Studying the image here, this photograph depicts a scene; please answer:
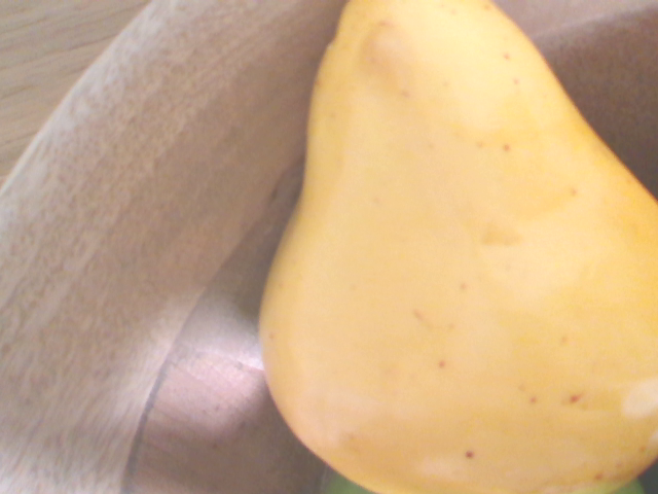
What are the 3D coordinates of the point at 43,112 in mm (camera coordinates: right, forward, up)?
(-99, 218, 45)

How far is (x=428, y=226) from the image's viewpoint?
0.10m

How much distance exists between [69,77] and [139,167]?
0.13 metres

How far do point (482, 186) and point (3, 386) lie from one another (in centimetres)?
8.8

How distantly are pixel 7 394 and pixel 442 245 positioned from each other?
8.0 cm

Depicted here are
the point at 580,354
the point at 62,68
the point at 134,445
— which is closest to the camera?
the point at 580,354

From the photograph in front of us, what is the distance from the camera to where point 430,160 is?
0.308 ft

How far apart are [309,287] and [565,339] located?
40mm

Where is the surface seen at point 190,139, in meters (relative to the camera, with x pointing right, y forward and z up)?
(-0.024, 0.108, 0.018)

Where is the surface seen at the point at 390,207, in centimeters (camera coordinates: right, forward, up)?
(0.9, 9.6, 0.5)

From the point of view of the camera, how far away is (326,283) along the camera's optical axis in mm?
101

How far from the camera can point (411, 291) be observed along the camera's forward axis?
96 millimetres

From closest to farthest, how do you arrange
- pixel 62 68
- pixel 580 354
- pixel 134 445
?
pixel 580 354 → pixel 134 445 → pixel 62 68

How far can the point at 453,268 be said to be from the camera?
0.09 metres

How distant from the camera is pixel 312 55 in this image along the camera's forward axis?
0.356ft

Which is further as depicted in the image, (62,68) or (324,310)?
(62,68)

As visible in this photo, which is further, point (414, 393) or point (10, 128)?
point (10, 128)

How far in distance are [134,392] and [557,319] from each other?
0.286 feet

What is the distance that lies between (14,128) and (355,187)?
6.68 inches

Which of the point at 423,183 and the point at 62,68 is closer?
the point at 423,183

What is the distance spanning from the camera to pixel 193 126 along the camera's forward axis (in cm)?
10.7

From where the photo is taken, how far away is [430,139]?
0.09m

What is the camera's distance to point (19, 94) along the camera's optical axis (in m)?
0.22
